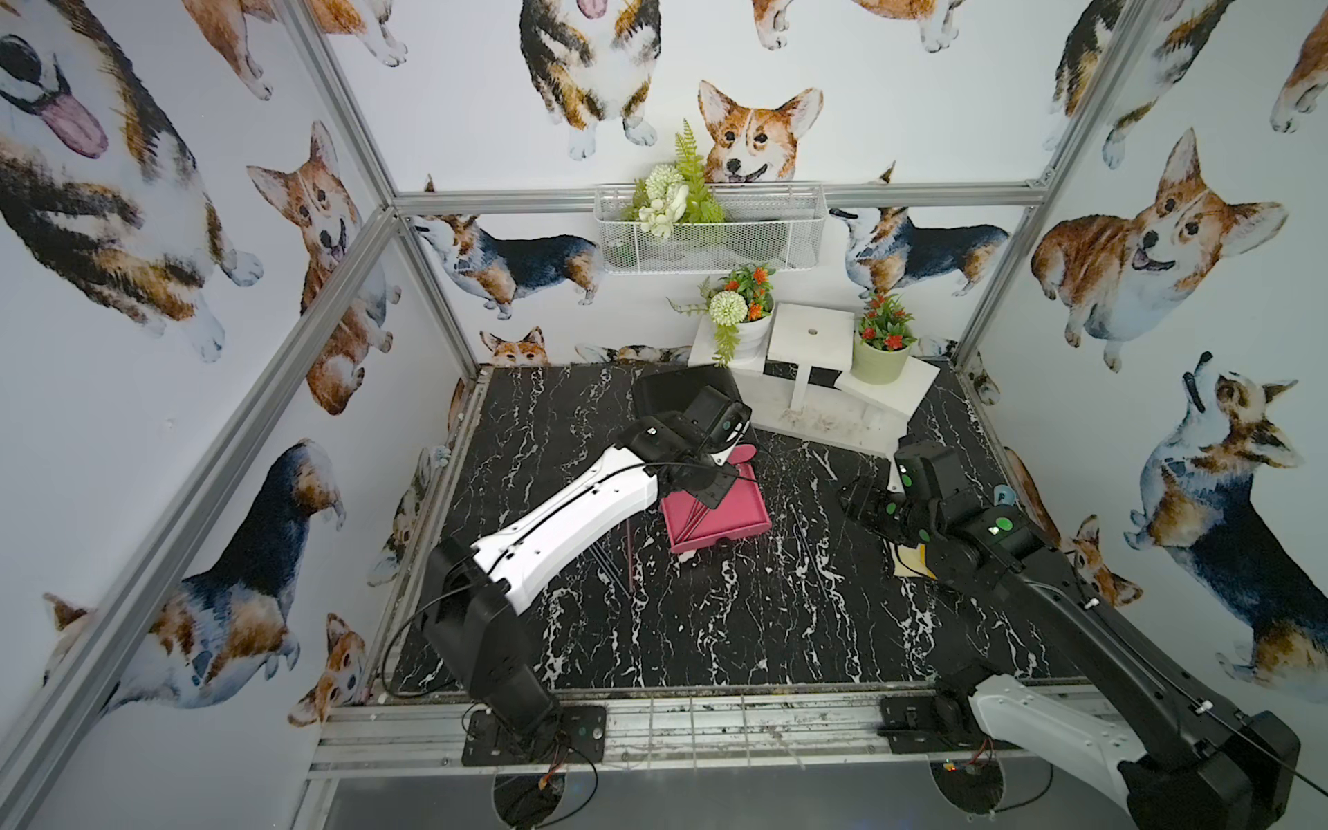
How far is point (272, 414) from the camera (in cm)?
63.4
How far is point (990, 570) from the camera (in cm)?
52.3
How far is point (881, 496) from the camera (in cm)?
69.5
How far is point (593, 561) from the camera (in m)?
0.927
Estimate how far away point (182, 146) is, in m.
0.562
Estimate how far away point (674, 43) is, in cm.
78.6
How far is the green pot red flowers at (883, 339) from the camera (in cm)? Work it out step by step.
Actual size ≈ 9.9 cm
Endpoints: (854, 333), (912, 345)
Size in pixels = √((912 − 854)² + (345 − 333)²) = 59 px
Focal length ≈ 520 px
Depth = focal length × actual size / size in pixels = 520 × 9.9 / 59 = 87.3 cm
